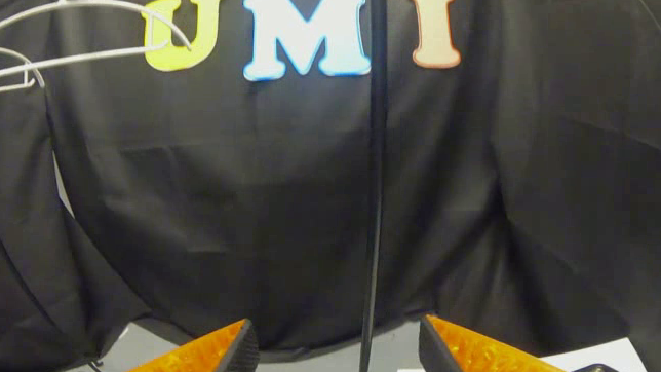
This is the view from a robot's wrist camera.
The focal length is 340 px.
Input: Does the surface at (138, 298) fall at a range of less than 20 inches from the camera? Yes or no?
Output: no
Input: Report the depth value at the surface at (121, 334). A rough figure will do. Say it as you would aloud.
Output: forty-seven inches
Input: How far from the camera would you say the surface at (149, 337) is? A rough figure will do. Say it as you would aloud.
Output: forty-eight inches
Input: Give the depth of the surface at (546, 187) relative to the camera. A rough figure will do. Say it as you would aloud.
Output: twenty-eight inches
Input: Depth estimate for the surface at (331, 101), please. A rough figure will do. Say it as you would aloud.
Output: thirty-six inches
Input: In this picture, how far from the camera is the surface at (353, 191)? A rough figure will do. Say it as you would aloud.
Output: forty inches
